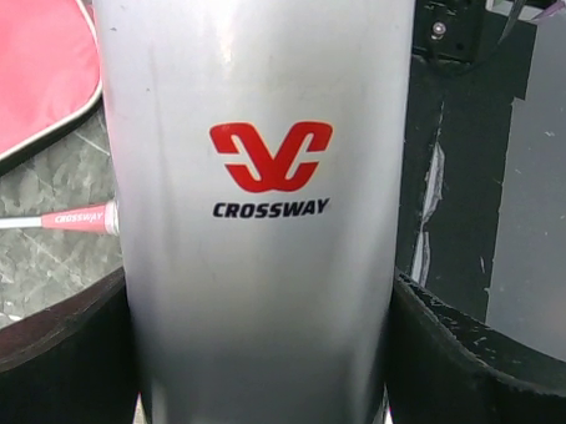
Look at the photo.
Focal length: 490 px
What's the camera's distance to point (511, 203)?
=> In this image, the depth of point (511, 203) is roughly 34.6 centimeters.
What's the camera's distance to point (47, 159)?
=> In this image, the depth of point (47, 159) is roughly 34.3 centimeters.
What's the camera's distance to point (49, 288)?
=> In this image, the depth of point (49, 288) is roughly 32.4 centimeters.
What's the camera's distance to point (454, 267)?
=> In this image, the depth of point (454, 267) is roughly 33.4 centimeters.
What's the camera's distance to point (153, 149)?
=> In this image, the depth of point (153, 149) is roughly 8.3 centimeters.
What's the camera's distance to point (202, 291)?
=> In this image, the depth of point (202, 291) is roughly 9.0 centimeters.
